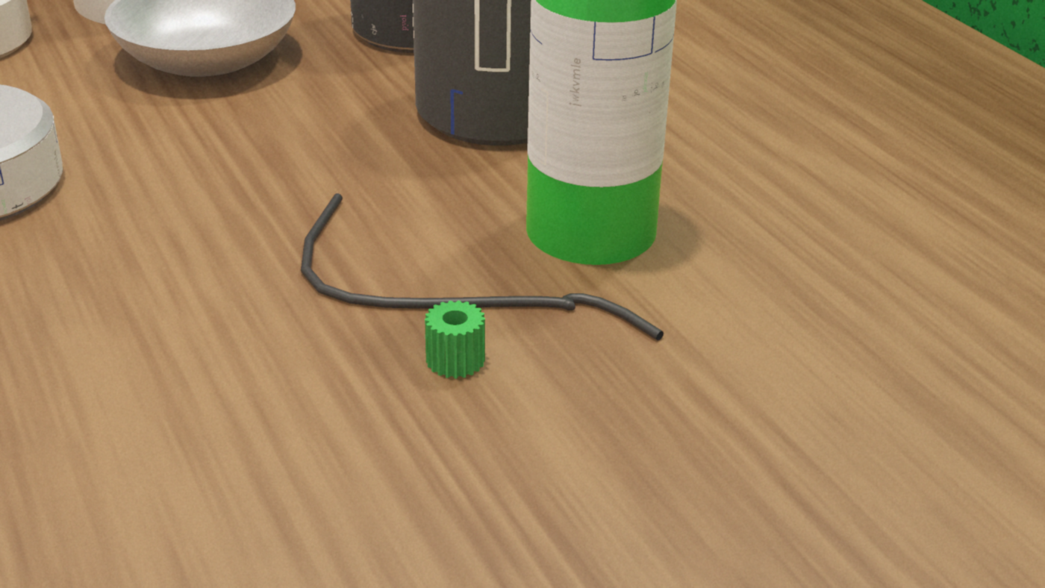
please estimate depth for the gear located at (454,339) Somewhere near 54.0 cm.
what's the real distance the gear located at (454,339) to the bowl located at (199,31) Somewhere around 35.2 cm.
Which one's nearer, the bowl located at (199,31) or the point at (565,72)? It's the point at (565,72).
